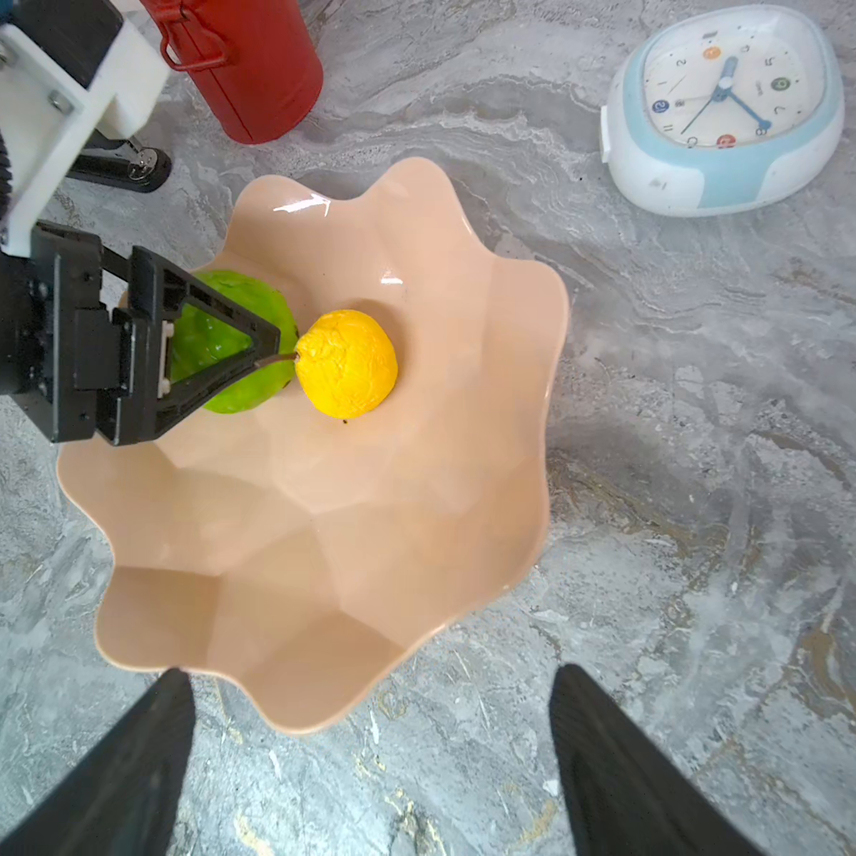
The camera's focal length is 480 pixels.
To stop the yellow fruit at (346, 354) from being pushed sideways into the lime-green ball, which side of the yellow fruit at (346, 354) should a stopper go on, right or left, as the camera sees it? Answer: Left.
If the yellow fruit at (346, 354) and the lime-green ball exchange spots in this image, where does the yellow fruit at (346, 354) sit relative to the lime-green ball, right or left? Answer: Left.
